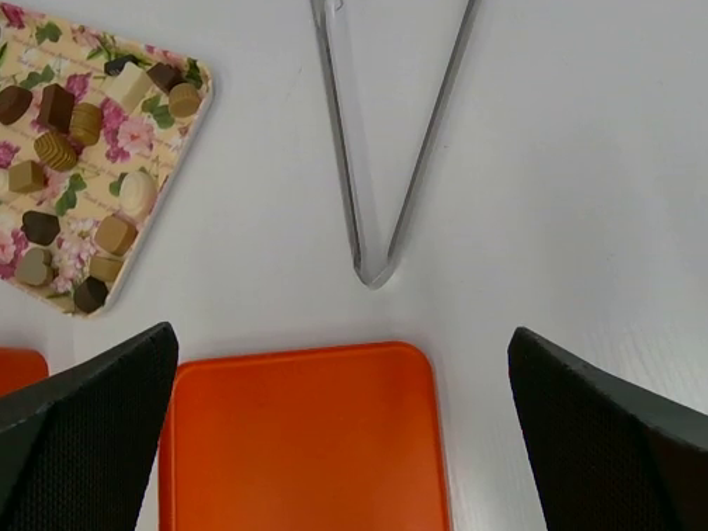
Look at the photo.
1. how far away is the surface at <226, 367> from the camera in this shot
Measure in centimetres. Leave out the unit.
36.1
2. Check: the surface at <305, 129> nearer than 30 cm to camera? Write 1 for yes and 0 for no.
0
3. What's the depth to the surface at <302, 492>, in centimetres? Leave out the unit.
33.2
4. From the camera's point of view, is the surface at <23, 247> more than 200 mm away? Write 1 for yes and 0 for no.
1
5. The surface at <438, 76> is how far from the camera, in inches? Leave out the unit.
14.7
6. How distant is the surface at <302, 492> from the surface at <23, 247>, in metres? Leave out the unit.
0.295
